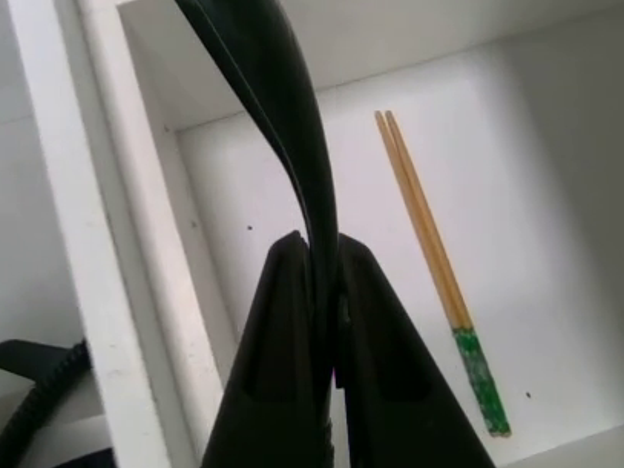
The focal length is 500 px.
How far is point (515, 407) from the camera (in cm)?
32.8
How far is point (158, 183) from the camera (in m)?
0.23
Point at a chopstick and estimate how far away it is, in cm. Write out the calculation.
Pixel: (420, 217)
Edges: (384, 116), (501, 434)
Apparent span = √((501 - 384)² + (434 - 116)²) = 339 px
Actual span ≈ 23.5 cm
Distance = focal length × actual span / apparent span = 500 × 23.5 / 339 = 34.7 cm
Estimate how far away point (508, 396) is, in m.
0.33
